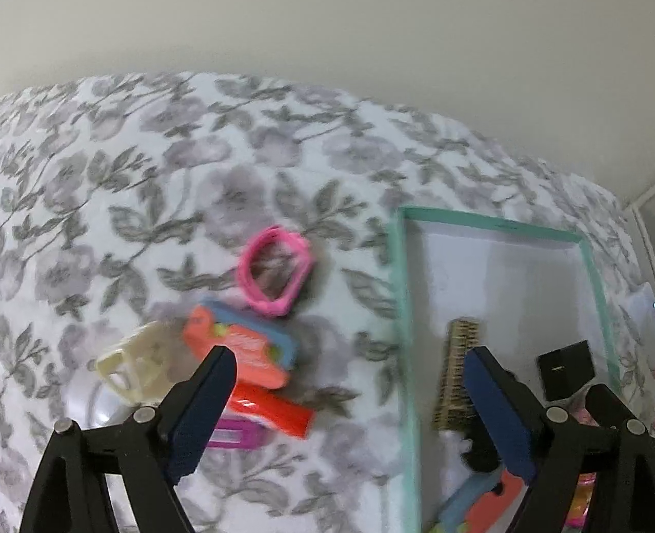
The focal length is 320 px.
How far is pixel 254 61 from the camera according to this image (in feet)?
1.075

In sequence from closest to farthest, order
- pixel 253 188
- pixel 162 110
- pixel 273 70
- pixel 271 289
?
1. pixel 271 289
2. pixel 253 188
3. pixel 162 110
4. pixel 273 70

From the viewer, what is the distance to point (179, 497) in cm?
15.0

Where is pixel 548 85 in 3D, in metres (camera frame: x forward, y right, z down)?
(0.280, 0.277, -0.233)

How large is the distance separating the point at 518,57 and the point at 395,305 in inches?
13.05

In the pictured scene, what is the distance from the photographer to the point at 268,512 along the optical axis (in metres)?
0.156

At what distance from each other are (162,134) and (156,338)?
0.218 m

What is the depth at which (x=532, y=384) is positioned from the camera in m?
0.212

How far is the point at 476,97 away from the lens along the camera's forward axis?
32.4 cm

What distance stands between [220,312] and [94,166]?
22.6cm

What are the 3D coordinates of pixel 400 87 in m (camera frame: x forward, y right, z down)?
(0.334, 0.086, -0.219)

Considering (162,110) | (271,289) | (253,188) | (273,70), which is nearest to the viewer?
(271,289)

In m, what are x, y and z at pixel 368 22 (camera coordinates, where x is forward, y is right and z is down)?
(0.273, 0.041, -0.272)

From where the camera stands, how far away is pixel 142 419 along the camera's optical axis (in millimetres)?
69

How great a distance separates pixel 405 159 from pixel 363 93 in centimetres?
11.7

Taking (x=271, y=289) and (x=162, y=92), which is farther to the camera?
(x=162, y=92)

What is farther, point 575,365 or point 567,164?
point 567,164

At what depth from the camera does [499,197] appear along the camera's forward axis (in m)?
0.299

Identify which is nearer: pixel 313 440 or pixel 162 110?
pixel 313 440

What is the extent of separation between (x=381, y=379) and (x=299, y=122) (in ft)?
0.837

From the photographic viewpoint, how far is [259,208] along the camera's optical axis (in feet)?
0.825

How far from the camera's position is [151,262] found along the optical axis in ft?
0.718

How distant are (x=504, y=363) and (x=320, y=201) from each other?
204 mm
